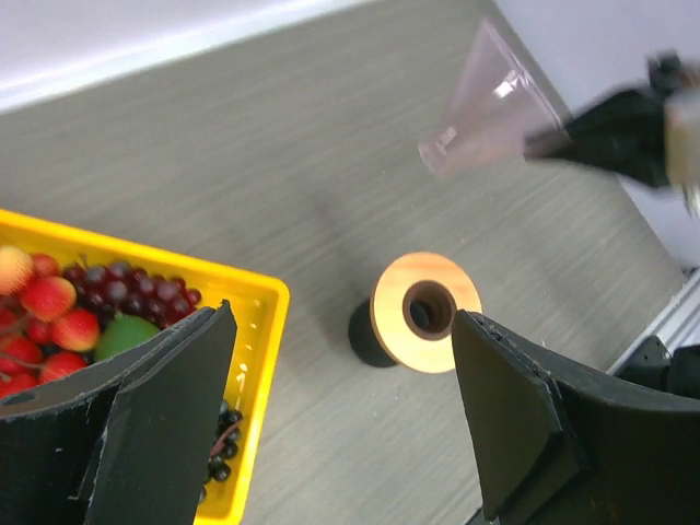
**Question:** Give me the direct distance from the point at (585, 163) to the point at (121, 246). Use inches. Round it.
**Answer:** About 16 inches

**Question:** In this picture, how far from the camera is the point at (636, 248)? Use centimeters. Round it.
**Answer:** About 75 centimeters

